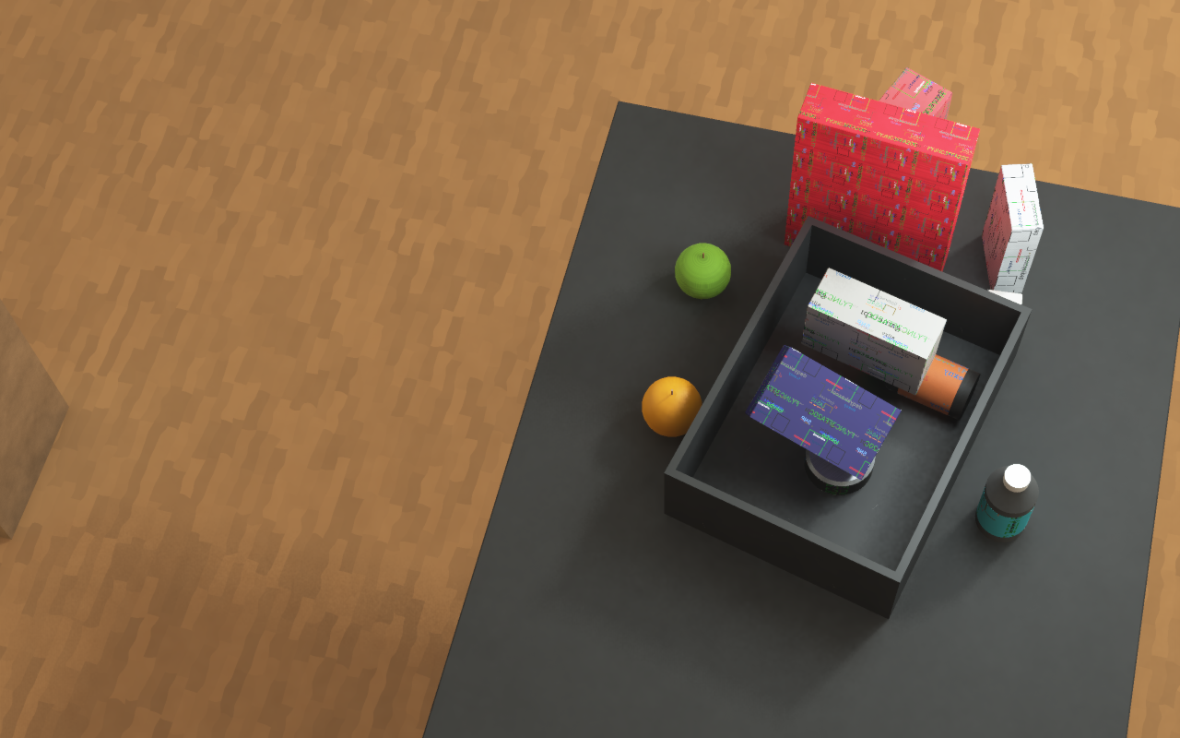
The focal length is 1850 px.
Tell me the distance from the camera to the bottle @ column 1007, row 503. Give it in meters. 2.16
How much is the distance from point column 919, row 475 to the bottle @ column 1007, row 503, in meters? 0.15
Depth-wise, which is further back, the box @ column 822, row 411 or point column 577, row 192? point column 577, row 192
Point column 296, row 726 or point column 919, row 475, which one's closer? point column 919, row 475
